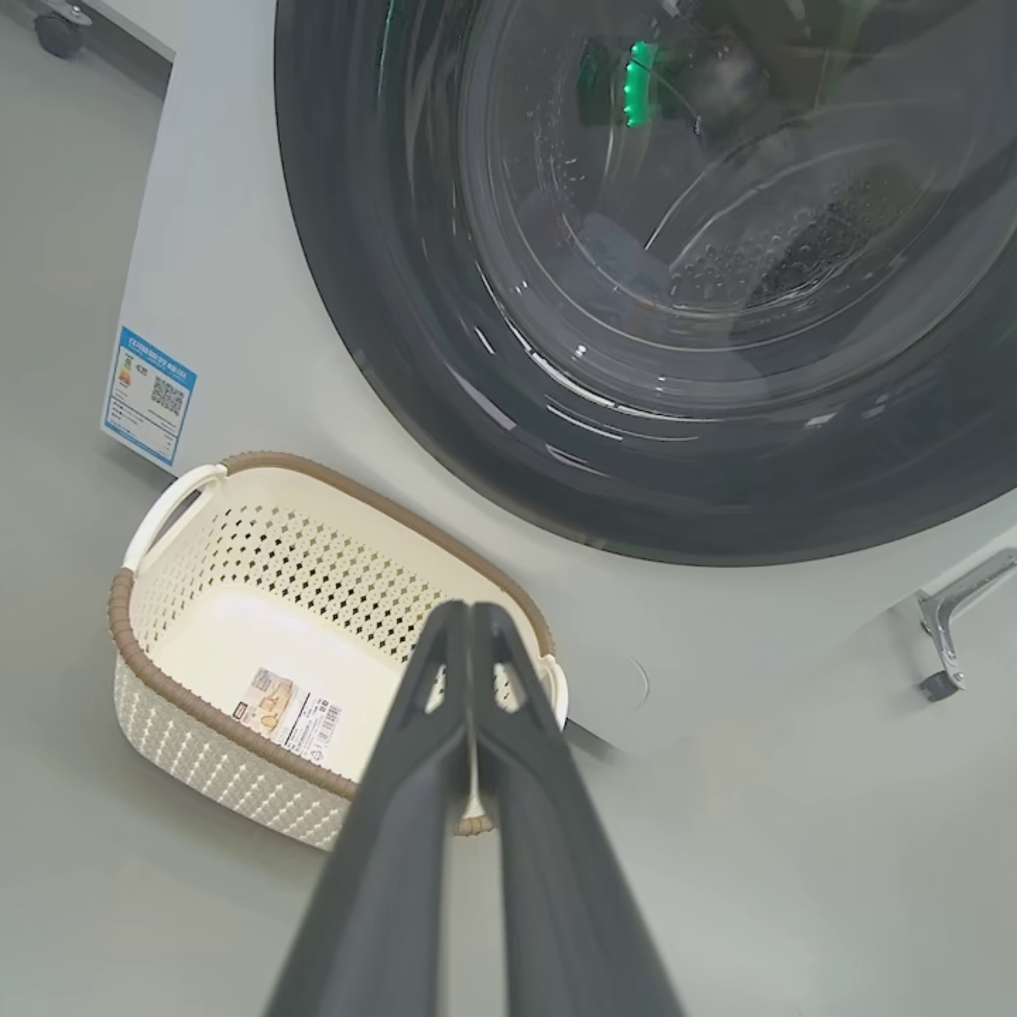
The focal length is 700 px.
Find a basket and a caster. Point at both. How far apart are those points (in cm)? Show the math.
Basket: at (276, 598), depth ≈ 56.1 cm
Caster: at (68, 40), depth ≈ 91.0 cm
Gap in the image plane ≈ 79.1 cm
Depth gap = 91.0 − 56.1 = 34.9 cm
Distance = √(gap in the image plane² + depth gap²) = √(79.1² + 34.9²) = 86.5 cm
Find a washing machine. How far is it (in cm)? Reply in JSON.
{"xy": [753, 294], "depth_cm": 40.4}
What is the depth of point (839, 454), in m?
0.395
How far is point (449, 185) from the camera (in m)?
0.400
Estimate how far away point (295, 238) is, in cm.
42.8
